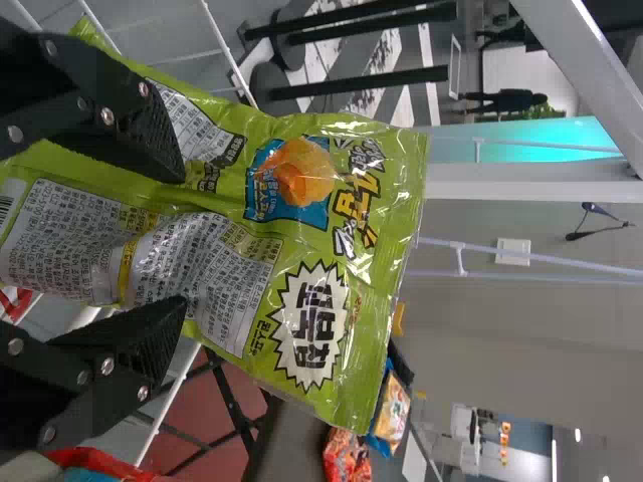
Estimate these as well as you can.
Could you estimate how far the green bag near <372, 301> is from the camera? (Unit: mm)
184 millimetres
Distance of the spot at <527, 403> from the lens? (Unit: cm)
163.0 centimetres
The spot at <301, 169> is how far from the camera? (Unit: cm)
18.0 centimetres
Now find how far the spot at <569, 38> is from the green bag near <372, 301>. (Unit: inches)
5.1 inches
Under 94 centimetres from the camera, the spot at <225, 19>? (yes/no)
no
